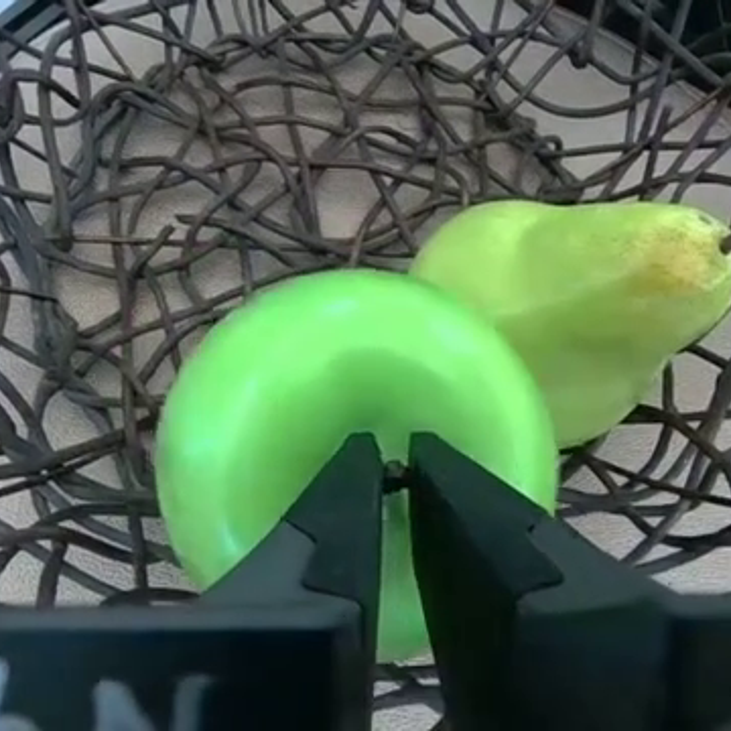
How far do I shift left or right to line up with the green bowl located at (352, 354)? Report lengths in centimetres.
Answer: 0.7 to the left
Say the depth of the green bowl. Report lengths in centimetres. Digits only.
Answer: 10.8
